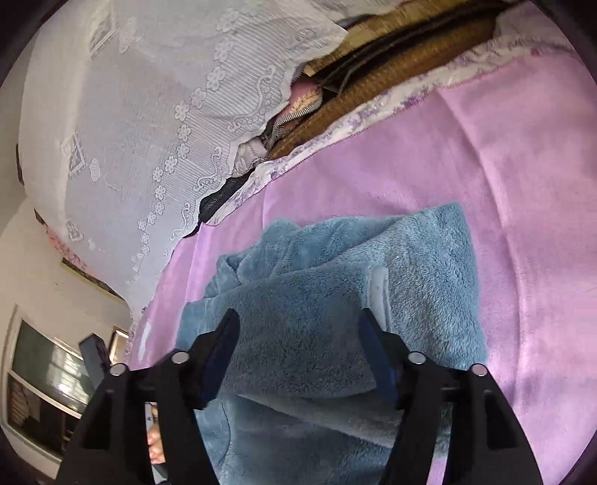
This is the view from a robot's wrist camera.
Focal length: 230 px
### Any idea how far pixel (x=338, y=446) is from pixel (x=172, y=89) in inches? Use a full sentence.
Pixel (x=172, y=89) lies at a distance from pixel (x=338, y=446) of about 22.8 in.

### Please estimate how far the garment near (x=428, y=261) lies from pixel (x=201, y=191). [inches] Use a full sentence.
Taking depth into account, the garment near (x=428, y=261) and pixel (x=201, y=191) are 23.4 in apart.

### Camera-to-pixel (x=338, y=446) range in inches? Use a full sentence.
Pixel (x=338, y=446) has a depth from the camera of 3.8 in.

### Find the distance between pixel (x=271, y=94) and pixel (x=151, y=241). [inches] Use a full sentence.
The actual distance between pixel (x=271, y=94) and pixel (x=151, y=241) is close to 25.3 in.

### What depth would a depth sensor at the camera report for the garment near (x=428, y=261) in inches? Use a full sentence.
Looking through the camera, the garment near (x=428, y=261) is about 4.2 in away.

